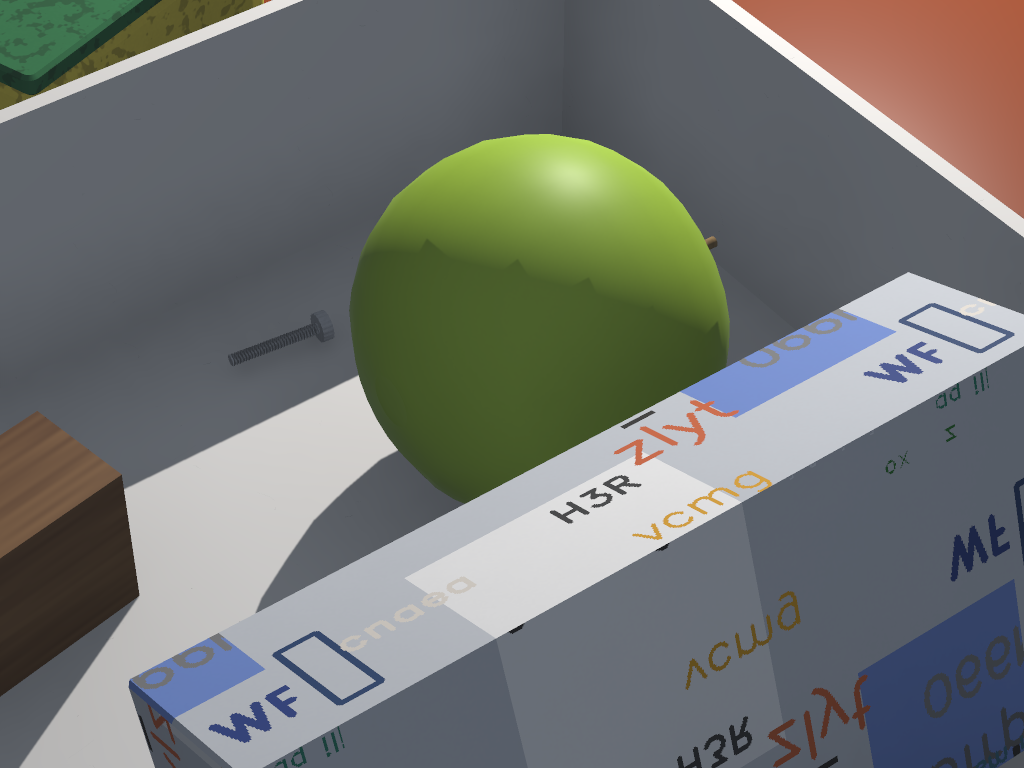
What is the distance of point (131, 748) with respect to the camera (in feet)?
1.681

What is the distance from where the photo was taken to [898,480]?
45.4 centimetres

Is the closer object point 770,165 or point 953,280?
point 953,280

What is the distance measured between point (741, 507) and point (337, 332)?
0.613ft

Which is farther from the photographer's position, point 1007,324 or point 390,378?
point 390,378

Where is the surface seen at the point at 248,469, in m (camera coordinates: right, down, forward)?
(-0.059, 0.019, 0.568)

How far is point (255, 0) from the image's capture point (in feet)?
2.227

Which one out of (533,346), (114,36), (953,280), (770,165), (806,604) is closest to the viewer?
(806,604)

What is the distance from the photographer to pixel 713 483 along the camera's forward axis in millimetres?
442

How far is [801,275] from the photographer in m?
0.590

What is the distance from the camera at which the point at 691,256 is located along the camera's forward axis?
519 mm

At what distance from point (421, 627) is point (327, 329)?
184 millimetres

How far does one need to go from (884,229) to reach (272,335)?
14.6 centimetres

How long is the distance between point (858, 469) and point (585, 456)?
0.049 m

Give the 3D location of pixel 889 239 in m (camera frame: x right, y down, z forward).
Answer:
(0.082, -0.031, 0.555)

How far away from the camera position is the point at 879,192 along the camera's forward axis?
0.551m

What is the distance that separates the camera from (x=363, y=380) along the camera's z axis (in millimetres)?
538

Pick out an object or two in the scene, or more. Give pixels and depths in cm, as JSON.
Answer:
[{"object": "bolt", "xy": [315, 328], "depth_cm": 59.5}]
